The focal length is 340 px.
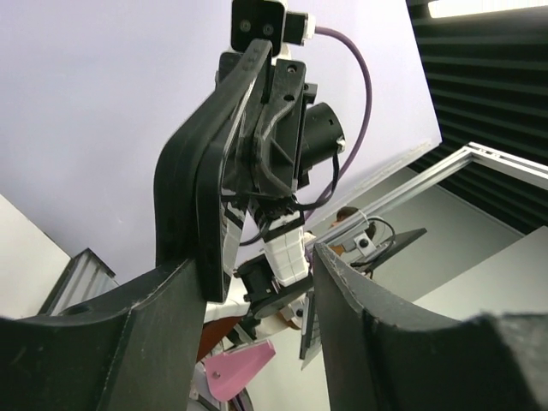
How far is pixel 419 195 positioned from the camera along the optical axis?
3.689 m

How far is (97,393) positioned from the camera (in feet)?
0.196

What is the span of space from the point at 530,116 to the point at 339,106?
2.252 meters

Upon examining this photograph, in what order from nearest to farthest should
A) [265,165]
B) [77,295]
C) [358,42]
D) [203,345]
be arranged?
[265,165]
[77,295]
[358,42]
[203,345]

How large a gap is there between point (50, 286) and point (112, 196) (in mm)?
220

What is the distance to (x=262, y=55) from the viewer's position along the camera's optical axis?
187 millimetres

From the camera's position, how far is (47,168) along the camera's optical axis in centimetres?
67.8

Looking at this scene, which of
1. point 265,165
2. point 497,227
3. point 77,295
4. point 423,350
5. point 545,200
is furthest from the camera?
point 497,227

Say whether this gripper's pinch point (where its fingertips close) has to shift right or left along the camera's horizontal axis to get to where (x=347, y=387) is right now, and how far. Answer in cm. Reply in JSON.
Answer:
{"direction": "right", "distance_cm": 2.1}

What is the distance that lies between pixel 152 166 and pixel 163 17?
0.968 ft

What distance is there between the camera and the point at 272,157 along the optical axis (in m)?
0.224

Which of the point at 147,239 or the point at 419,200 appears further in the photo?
the point at 419,200

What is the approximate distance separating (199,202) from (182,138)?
22 millimetres

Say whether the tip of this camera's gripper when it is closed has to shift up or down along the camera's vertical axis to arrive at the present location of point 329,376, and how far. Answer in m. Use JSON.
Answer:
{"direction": "down", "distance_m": 0.030}

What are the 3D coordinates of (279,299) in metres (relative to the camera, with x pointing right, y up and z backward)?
(0.012, -0.150, -0.563)

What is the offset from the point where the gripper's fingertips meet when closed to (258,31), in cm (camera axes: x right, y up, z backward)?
(-0.6, 15.7, -11.4)

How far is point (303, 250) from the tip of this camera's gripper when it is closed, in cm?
36.2

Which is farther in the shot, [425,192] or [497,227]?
[425,192]

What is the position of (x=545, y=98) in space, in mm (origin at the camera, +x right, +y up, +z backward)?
(1742, 703, -2120)

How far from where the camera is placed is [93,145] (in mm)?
685

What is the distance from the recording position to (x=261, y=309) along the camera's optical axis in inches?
22.31

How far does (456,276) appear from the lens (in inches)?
101.90

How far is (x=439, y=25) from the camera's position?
8.108 ft

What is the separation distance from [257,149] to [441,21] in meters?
2.921

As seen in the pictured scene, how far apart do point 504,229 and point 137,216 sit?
10.040 ft

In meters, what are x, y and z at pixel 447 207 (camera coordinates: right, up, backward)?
(1.748, 0.017, -3.338)

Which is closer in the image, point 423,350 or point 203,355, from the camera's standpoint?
point 423,350
